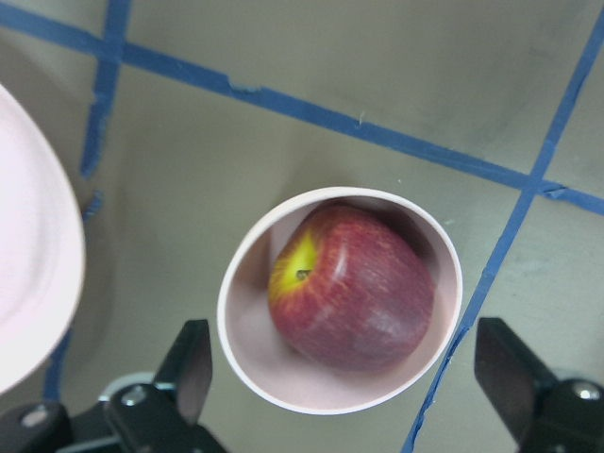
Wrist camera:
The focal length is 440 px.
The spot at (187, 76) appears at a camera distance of 215 mm.
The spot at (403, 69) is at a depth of 232 mm.
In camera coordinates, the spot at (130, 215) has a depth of 231 mm.
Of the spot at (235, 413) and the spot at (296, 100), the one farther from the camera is the spot at (235, 413).
